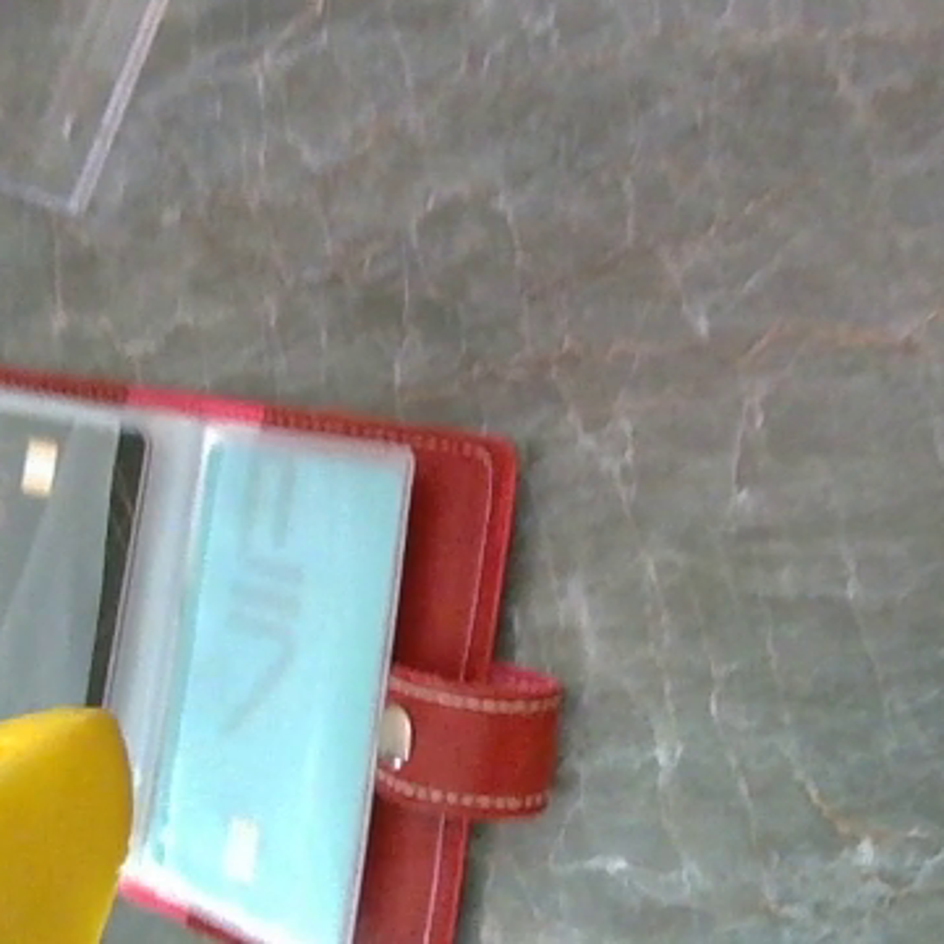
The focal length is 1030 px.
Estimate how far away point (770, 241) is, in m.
0.18
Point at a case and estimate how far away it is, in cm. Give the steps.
Position in the image: (132, 626)
Edge pixels: (172, 915), (278, 405)
Apparent span = √((278 - 172)² + (915 - 405)²) = 521 px
Physical span ≈ 10.3 cm
Depth = focal length · physical span / apparent span = 1030 · 10.3 / 521 = 20.4 cm
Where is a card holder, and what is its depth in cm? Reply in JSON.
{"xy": [474, 762], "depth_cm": 17.0}
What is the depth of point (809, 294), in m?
0.18
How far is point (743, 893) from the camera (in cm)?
16.8
